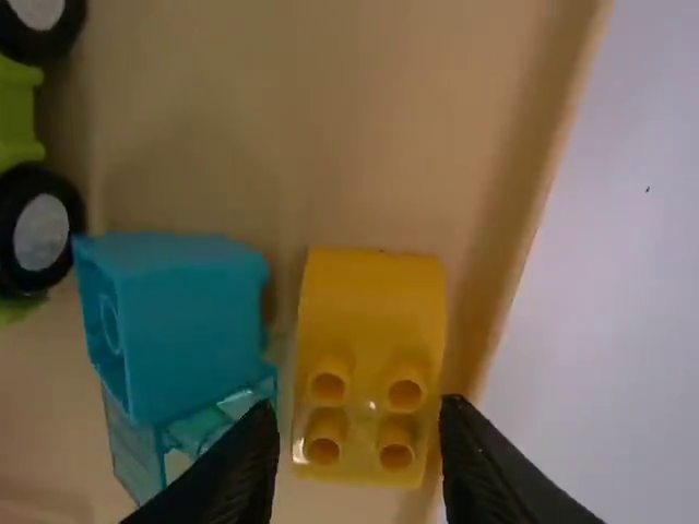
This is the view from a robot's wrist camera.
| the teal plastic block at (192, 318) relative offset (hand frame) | left: 34mm / up: 25mm / forward: 3mm |
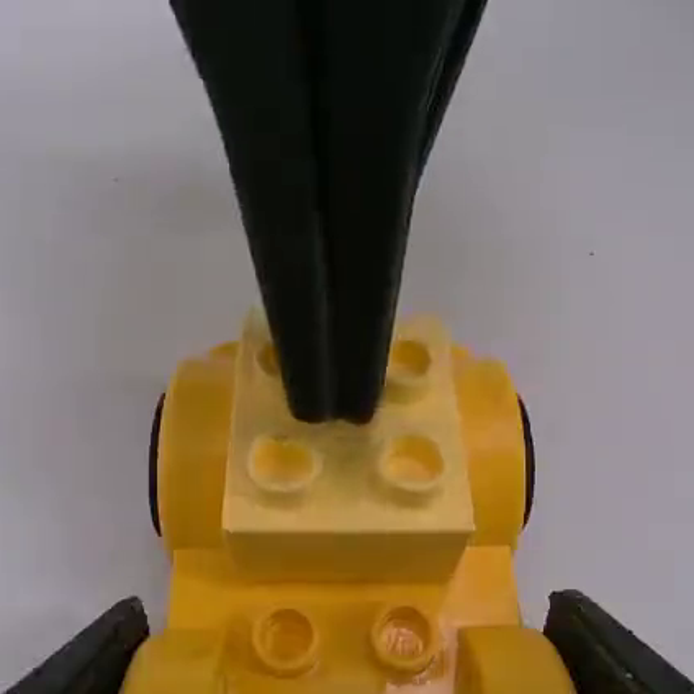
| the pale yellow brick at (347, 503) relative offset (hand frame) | left: 0mm / up: 26mm / back: 5mm |
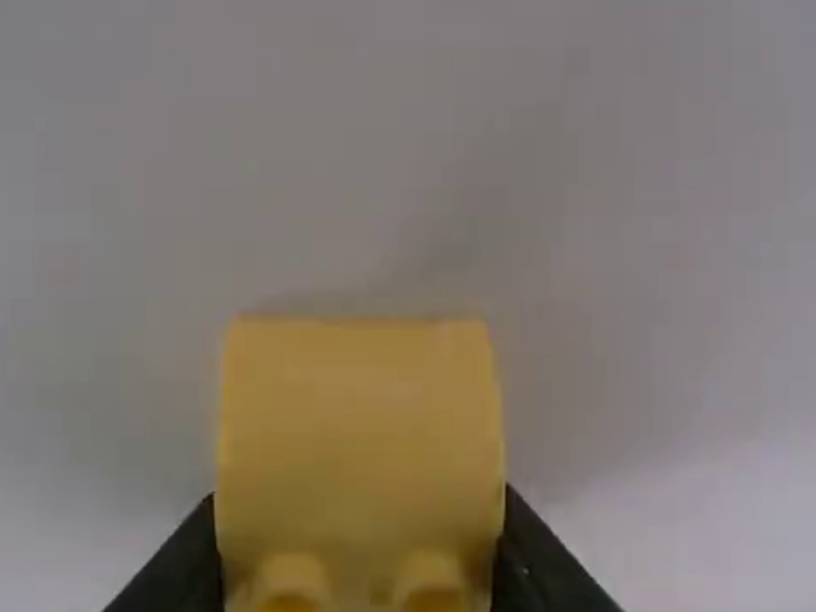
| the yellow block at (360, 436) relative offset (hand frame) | left: 0mm / up: 25mm / back: 12mm |
